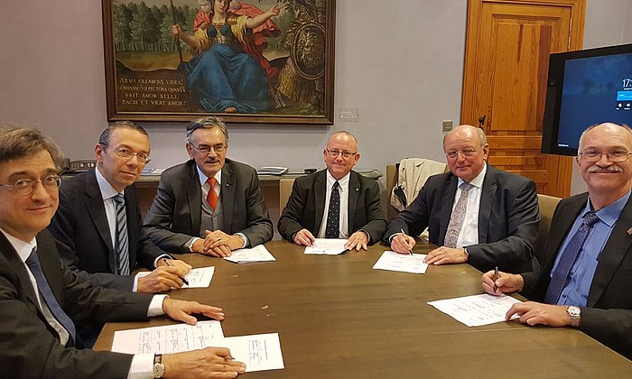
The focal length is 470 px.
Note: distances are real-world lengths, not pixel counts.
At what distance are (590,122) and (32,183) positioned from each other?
3.91 meters

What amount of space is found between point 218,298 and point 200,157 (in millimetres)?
1147

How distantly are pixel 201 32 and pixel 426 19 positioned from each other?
6.81ft

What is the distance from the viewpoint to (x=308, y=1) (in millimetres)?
4207

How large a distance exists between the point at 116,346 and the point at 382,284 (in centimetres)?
91

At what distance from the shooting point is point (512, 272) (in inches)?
89.4

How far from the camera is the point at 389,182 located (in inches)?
174

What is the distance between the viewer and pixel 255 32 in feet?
13.8

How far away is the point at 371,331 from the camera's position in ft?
4.35

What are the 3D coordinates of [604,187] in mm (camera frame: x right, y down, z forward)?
(1053, -8, 1731)

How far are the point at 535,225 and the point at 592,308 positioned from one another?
2.63 ft

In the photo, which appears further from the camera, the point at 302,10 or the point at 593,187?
the point at 302,10

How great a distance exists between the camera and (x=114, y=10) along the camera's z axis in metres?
3.96

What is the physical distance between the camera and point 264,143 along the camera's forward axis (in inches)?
172

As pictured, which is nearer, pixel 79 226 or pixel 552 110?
pixel 79 226

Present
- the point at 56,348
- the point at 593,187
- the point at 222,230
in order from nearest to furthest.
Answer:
the point at 56,348, the point at 593,187, the point at 222,230

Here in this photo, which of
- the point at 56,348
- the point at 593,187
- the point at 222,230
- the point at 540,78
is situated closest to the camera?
the point at 56,348

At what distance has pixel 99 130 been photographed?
412 centimetres

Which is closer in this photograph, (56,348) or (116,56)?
(56,348)

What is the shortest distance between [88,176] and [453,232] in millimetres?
1779

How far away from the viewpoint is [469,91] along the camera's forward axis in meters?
4.61

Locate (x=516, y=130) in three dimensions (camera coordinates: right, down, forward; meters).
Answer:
(2.01, -0.59, 4.73)

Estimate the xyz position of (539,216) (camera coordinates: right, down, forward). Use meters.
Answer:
(1.12, 0.13, 2.37)
